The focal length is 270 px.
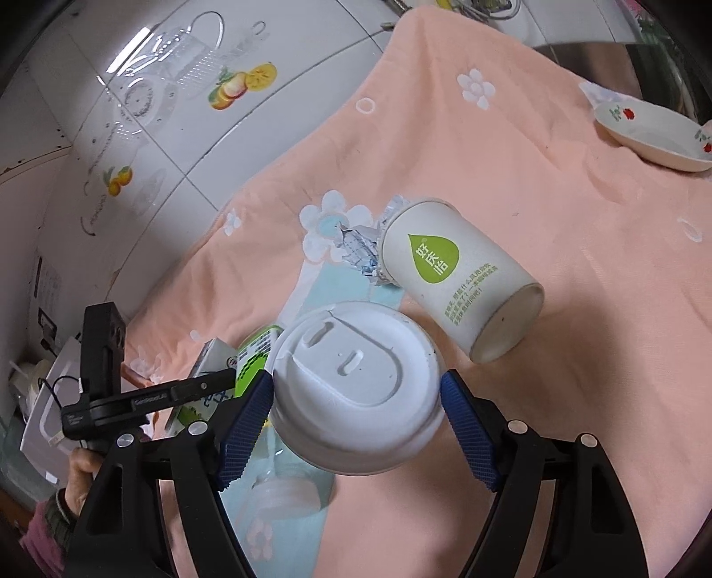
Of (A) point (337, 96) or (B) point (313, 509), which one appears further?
(A) point (337, 96)

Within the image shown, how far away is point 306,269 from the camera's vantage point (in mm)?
357

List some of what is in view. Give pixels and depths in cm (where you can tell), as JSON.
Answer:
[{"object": "green drop logo", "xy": [436, 259], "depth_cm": 13.0}, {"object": "white lid", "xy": [352, 369], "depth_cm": 12.2}, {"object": "clear plastic rack", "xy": [178, 76]}]

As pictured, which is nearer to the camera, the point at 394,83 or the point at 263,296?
the point at 394,83

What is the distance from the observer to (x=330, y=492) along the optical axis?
0.142 metres

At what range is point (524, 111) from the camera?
186mm

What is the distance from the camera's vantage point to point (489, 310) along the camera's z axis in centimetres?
10.8

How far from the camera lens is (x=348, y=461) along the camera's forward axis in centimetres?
9.8

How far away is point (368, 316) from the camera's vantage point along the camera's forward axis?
0.142m

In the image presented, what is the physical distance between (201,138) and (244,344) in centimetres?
29.3

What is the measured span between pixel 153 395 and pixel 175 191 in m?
0.313

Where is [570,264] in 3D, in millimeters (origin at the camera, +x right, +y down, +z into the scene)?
(139, -25, 136)

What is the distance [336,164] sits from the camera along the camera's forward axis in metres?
0.309

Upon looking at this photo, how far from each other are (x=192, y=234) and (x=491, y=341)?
16.62 inches

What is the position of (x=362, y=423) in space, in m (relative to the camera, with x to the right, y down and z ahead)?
(0.003, 0.049, 0.104)

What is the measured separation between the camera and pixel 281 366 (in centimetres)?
12.3

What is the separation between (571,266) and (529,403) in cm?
9.4

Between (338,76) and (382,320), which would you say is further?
(338,76)
